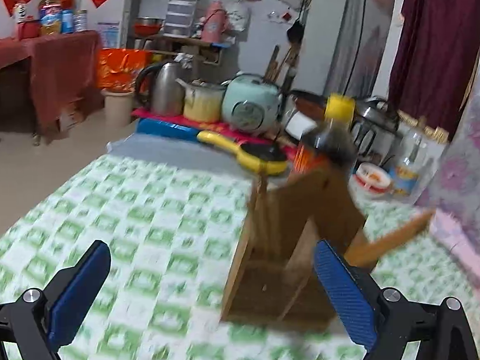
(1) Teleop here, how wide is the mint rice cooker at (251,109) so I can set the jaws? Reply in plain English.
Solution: The span of the mint rice cooker at (251,109) from edge to edge is 21.1 cm.
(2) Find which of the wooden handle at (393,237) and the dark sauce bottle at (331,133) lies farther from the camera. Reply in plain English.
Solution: Comparing the wooden handle at (393,237) with the dark sauce bottle at (331,133), the object at greater depth is the dark sauce bottle.
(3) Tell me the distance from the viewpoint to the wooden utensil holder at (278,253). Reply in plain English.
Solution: In camera coordinates, the wooden utensil holder at (278,253) has a depth of 22.4 cm.
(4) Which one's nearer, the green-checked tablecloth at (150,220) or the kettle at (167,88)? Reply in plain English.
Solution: Of the green-checked tablecloth at (150,220) and the kettle at (167,88), the shallower in depth is the green-checked tablecloth.
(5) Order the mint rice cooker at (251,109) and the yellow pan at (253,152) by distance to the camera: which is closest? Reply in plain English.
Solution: In this photo, of the mint rice cooker at (251,109) and the yellow pan at (253,152), the one closer to the camera is the yellow pan.
